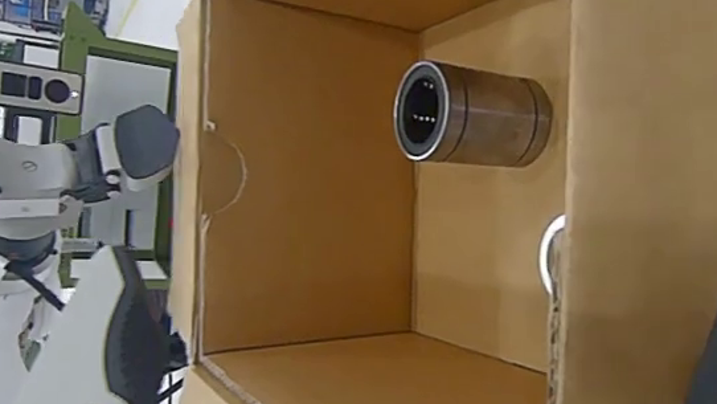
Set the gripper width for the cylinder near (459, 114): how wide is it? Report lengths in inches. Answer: The cylinder near (459, 114): about 1.9 in.
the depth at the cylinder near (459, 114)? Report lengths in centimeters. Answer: Estimated at 31.3 cm.
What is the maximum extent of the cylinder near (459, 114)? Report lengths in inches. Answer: around 3.3 in
